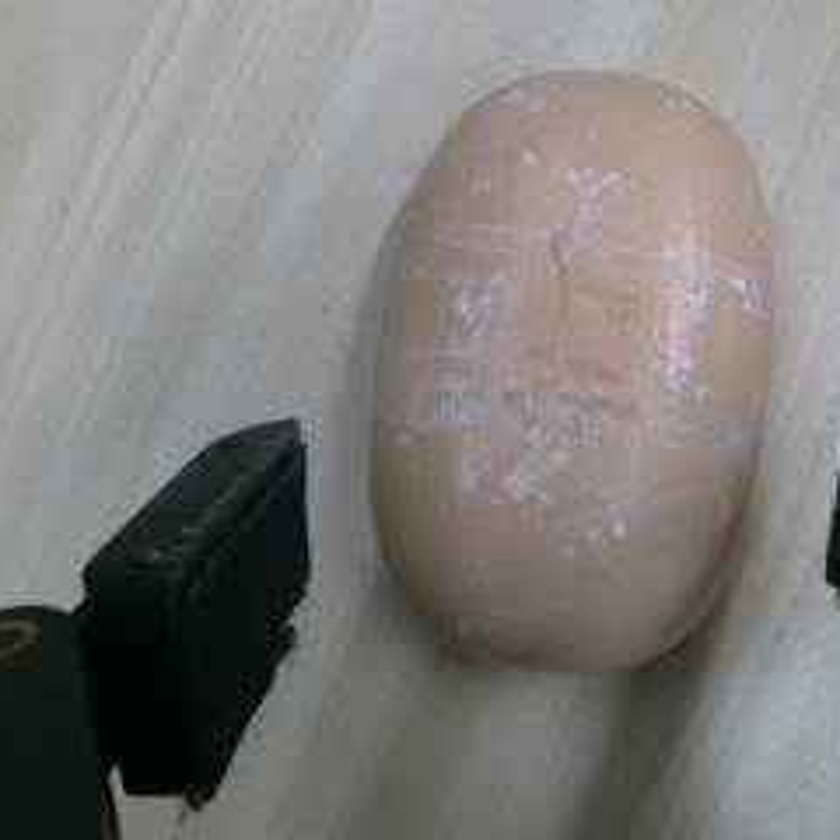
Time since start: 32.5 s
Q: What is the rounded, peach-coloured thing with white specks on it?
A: It looks like a bar of soap.
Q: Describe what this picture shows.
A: A peach-coloured, oval bar of soap with white marks lies on a pale wood-grain surface, with black gripper fingers on either side of it.
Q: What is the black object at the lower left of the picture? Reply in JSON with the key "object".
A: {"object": "gripper finger"}
Q: For the soap bar at pixel [568, 358], is its width over 4 inches?
A: No.
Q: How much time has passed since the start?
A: 32.5 seconds have passed since the start.
Q: Along the viewing direction, how far away is the soap bar at pixel [568, 358] in inches? Round it.
A: Roughly 4 inches.
